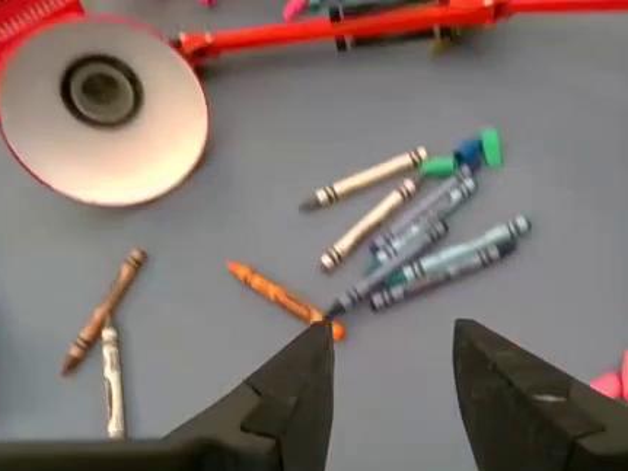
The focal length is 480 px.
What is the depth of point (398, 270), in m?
0.279
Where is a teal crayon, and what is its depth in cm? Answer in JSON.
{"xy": [510, 231], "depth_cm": 27.4}
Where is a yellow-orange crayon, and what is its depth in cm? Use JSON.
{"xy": [258, 283], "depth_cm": 29.2}
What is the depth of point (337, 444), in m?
0.248
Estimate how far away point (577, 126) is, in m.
0.303
